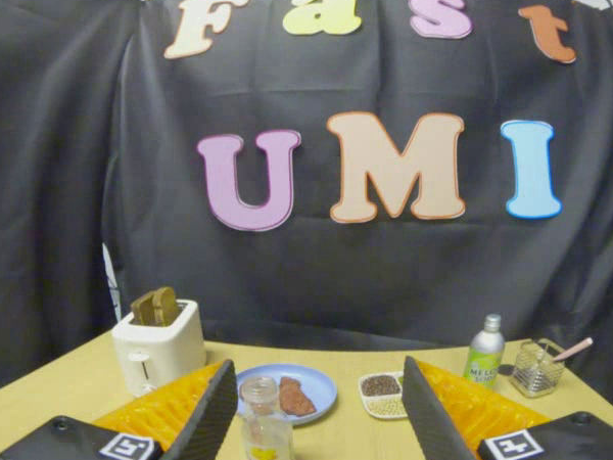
**Question:** Give me the range from the camera to the white toaster located at [159, 346].
(A) 28.7 in (B) 18.5 in (C) 44.5 in
**Answer:** (B)

**Question:** Give me the range from the camera to the blue plate located at [324, 394].
(A) 75.5 in (B) 20.8 in (C) 39.6 in (D) 10.9 in
**Answer:** (B)

**Question:** Give me the range from the camera to pixel [529, 138].
(A) 39.9 in (B) 26.9 in (C) 59.3 in
**Answer:** (B)

**Question:** Give me the range from the camera to the green label located at [484, 363].
(A) 16.9 in (B) 37.2 in (C) 7.7 in
**Answer:** (A)

**Question:** Give me the range from the camera to pixel [499, 350].
(A) 16.7 in (B) 28.6 in
**Answer:** (A)

**Question:** Give me the range from the camera to pixel [586, 248].
(A) 81.2 in (B) 26.7 in (C) 46.5 in
**Answer:** (B)

